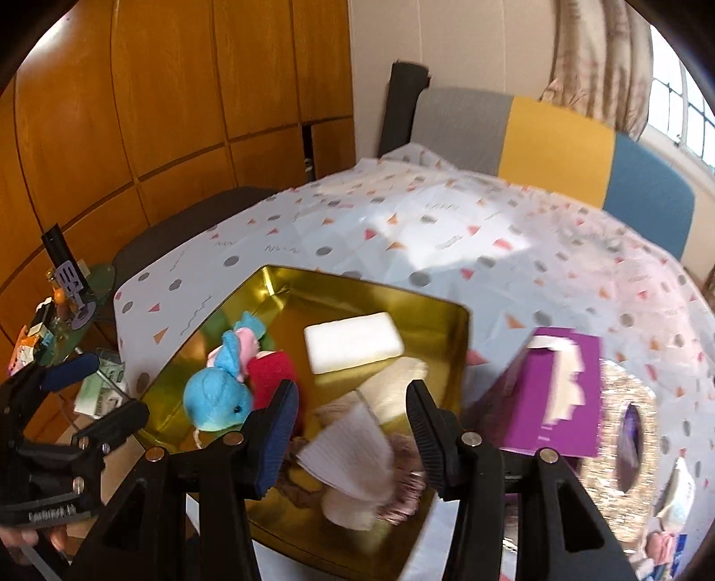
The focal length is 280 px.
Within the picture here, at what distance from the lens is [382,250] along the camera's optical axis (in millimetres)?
447

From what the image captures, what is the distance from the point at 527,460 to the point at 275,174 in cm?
129.0

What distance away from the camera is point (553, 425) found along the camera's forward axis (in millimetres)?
109

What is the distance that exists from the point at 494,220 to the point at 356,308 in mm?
374

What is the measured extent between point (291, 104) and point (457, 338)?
1221 mm

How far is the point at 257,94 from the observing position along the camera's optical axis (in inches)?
31.99

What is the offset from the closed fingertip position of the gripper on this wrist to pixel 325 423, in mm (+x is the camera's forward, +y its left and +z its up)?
(96, 23, -60)

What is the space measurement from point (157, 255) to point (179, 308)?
0.943 feet

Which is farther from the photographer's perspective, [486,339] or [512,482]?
[486,339]

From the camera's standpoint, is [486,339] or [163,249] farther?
[163,249]

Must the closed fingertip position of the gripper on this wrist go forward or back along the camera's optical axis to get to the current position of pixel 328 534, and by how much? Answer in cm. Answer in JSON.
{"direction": "forward", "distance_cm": 4.2}

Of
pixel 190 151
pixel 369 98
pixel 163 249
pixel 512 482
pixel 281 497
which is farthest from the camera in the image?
pixel 369 98

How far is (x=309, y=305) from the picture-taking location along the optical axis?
1.216ft

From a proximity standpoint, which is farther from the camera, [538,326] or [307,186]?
[307,186]

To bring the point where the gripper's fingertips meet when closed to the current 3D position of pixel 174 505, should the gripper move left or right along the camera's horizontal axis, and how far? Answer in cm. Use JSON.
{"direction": "left", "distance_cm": 5.0}

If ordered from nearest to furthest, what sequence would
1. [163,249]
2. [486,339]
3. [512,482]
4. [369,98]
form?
1. [512,482]
2. [486,339]
3. [163,249]
4. [369,98]

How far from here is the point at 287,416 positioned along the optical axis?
4.00 inches

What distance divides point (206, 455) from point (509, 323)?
372mm

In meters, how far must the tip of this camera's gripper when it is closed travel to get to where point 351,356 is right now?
0.152

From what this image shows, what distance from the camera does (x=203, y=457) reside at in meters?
0.065

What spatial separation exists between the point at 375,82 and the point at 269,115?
597mm

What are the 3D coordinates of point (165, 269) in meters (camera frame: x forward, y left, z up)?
(0.490, 0.400, 0.092)

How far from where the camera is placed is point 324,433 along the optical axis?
174mm

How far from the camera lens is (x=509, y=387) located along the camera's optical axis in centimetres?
16.9

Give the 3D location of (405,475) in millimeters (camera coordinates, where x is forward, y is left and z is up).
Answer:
(160, -37, -110)

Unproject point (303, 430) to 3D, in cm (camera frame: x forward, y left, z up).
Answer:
(24.5, 4.5, -11.3)

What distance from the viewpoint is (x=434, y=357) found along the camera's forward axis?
0.299 metres
